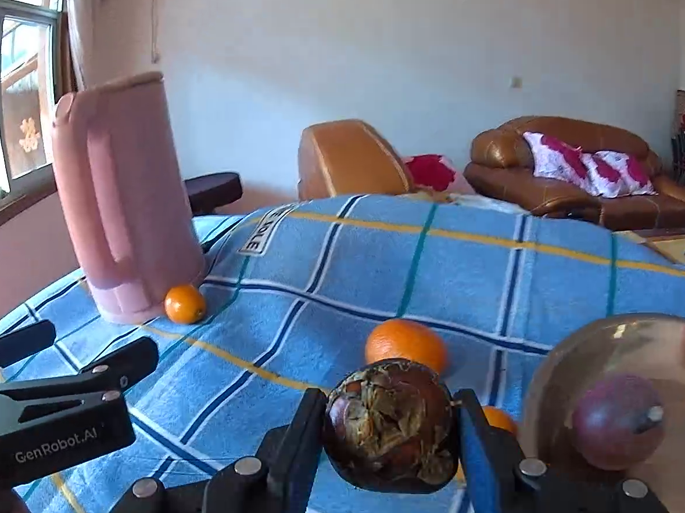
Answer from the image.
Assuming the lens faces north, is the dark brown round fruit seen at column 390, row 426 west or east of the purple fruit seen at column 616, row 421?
west
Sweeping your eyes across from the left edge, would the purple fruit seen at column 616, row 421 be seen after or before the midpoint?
after
